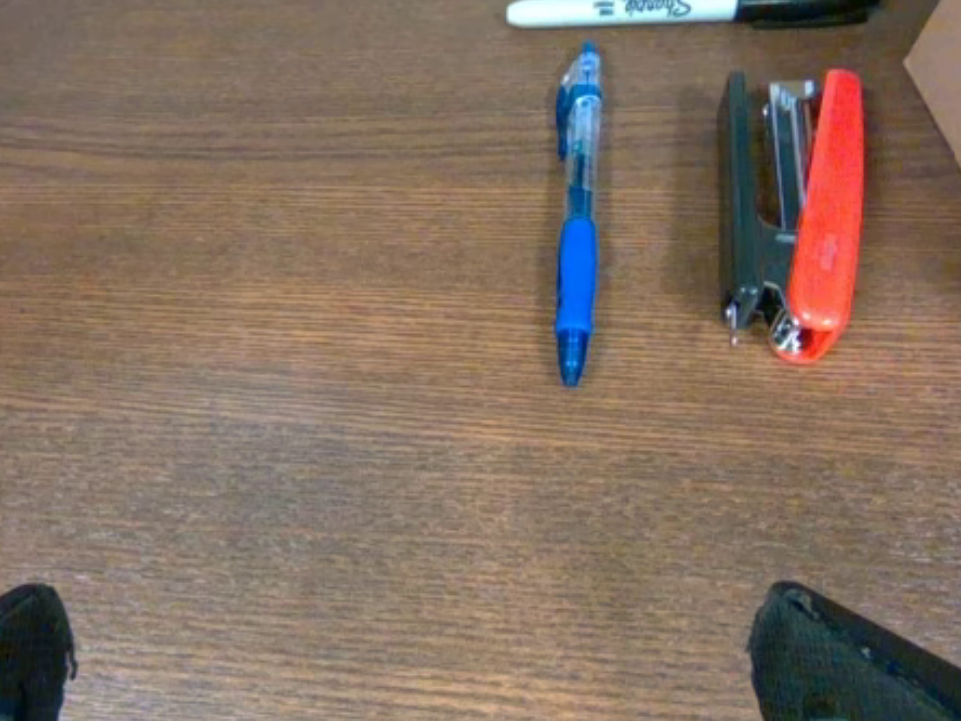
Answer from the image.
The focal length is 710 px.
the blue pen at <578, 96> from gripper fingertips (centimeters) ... 21.2
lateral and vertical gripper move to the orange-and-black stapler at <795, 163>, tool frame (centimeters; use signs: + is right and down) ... [11.5, -3.5]
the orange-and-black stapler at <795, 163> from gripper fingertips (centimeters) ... 19.1
